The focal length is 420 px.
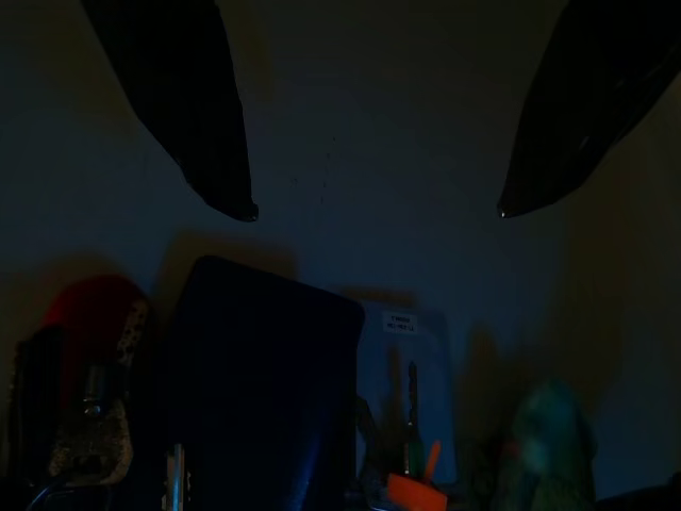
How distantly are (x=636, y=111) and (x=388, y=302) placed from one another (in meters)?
0.16

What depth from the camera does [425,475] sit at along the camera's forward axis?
0.593ft

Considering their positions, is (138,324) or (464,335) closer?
(138,324)

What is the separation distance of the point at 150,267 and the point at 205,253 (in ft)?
0.08

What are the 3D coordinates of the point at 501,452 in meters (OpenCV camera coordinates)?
(0.085, 0.100, 0.220)

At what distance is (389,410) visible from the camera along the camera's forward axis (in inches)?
7.78

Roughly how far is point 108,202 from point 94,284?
36 millimetres

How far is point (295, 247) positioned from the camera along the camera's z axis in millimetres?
207

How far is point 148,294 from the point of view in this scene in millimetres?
163

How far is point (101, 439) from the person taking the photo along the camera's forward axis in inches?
4.72

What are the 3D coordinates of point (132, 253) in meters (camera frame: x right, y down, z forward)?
(-0.082, -0.004, 0.165)

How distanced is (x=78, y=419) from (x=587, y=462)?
240 millimetres

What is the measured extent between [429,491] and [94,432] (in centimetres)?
12.9

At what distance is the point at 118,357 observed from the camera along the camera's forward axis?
0.434 feet

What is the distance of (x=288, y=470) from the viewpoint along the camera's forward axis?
0.15 metres

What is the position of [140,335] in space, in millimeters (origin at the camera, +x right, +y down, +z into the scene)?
(-68, 25, 143)

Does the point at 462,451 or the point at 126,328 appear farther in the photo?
the point at 462,451

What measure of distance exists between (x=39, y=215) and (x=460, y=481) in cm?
22.0

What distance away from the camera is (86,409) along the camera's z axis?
0.12 meters

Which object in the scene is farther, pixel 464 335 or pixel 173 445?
pixel 464 335

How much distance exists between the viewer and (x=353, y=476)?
0.599ft
